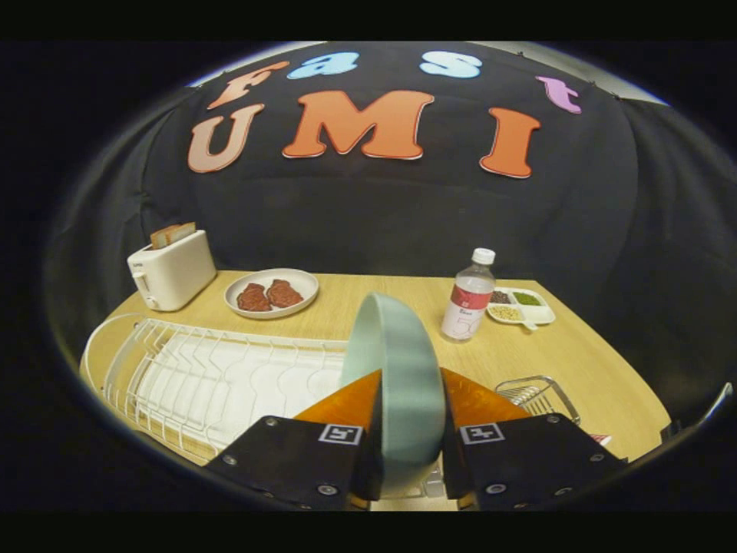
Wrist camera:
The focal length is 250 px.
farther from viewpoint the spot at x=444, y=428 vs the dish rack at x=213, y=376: dish rack at x=213, y=376
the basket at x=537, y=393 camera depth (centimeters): 24.8
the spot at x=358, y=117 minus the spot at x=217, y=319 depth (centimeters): 6.7
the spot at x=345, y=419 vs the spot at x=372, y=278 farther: spot at x=372, y=278
